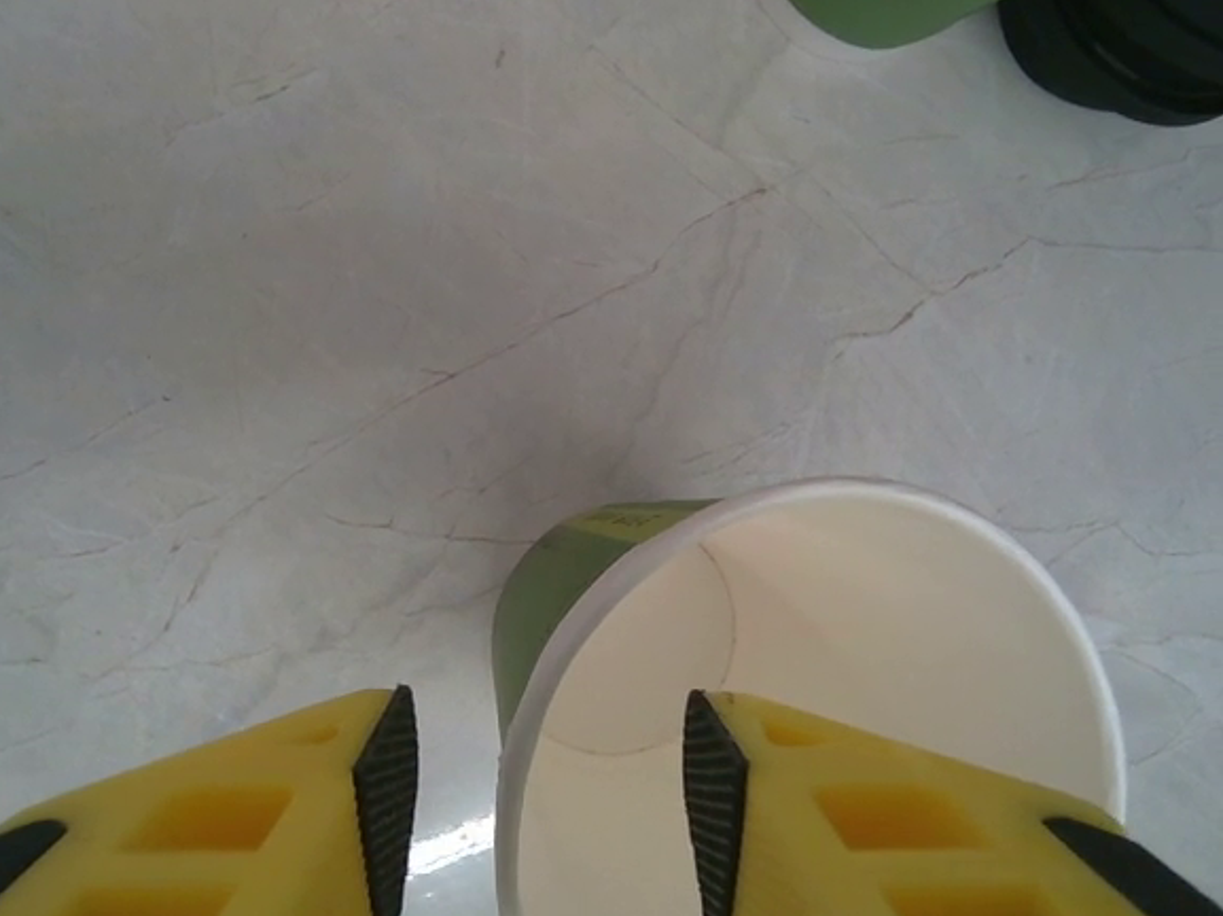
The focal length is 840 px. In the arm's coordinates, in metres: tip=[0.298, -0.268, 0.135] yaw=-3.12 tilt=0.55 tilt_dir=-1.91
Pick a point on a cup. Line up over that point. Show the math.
Cup: pixel (870, 607)
Where the gripper would land: (537, 714)
Gap right in the image ≈ 0.072 m
Gap up in the image ≈ 0.003 m
Image right, in the arm's axes = (cos(yaw), sin(yaw)) = (cos(-3.12), sin(-3.12)) = (-1.000, -0.022)
Image up, in the arm's axes = (-sin(yaw), cos(yaw)) = (0.022, -1.000)
Move = gap right × image right + gap up × image up = 0.072 × (-1.000, -0.022) + 0.003 × (0.022, -1.000) = (-0.072, -0.005) m
New position = tip + move = (0.298, -0.268) + (-0.072, -0.005) = (0.226, -0.273) m
Length of the move = √((-0.072)² + (-0.005)²) = 0.072 m
Lined up before the move (within 0.02 m)? 0.072 ≥ 0.02, so no
